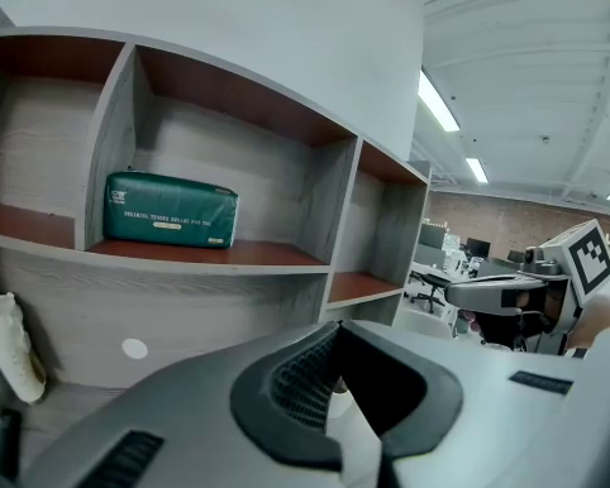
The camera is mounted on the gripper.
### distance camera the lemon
I'd need a view that shows the lemon, and this one doesn't.

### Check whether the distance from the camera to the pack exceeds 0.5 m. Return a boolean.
False

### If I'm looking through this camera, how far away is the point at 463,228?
3.638 m.

